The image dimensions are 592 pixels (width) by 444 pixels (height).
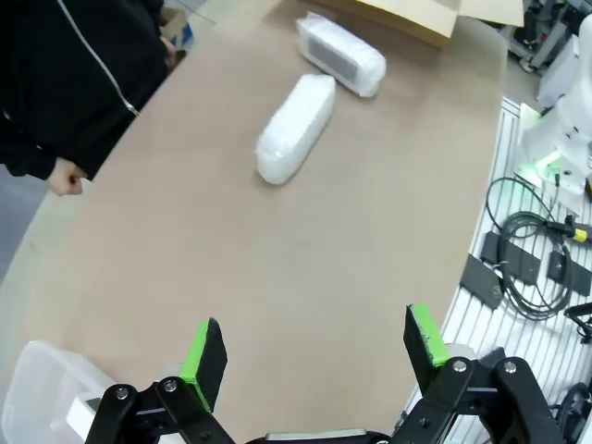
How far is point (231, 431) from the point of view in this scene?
1.277 ft

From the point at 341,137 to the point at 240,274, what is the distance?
0.261 m

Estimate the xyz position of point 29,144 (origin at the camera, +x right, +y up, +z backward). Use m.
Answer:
(-0.495, 0.151, -0.471)

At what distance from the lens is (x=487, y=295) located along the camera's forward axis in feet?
1.854

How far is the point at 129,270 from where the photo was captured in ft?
1.492

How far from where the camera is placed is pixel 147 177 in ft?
1.635

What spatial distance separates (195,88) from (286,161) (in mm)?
258

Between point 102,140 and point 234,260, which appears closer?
point 234,260

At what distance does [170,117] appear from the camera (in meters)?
0.531

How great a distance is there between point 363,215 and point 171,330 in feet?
1.041

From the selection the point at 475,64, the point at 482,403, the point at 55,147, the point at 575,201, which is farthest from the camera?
the point at 575,201

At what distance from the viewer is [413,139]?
1.686ft

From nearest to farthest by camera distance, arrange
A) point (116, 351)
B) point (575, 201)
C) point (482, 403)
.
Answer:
point (482, 403)
point (116, 351)
point (575, 201)

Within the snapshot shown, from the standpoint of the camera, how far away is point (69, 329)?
0.426m

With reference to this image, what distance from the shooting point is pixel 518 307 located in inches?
21.48

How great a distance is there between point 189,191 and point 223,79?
0.222 m

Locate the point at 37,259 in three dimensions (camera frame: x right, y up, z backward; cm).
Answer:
(-129.7, -17.1, -133.1)

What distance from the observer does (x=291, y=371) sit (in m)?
0.415

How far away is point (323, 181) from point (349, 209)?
5.7 centimetres

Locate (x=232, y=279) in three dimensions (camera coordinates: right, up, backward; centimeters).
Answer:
(-8.5, -7.4, -45.2)

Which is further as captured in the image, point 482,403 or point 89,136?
point 89,136

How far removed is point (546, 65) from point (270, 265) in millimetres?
2343

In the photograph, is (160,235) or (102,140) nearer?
(160,235)
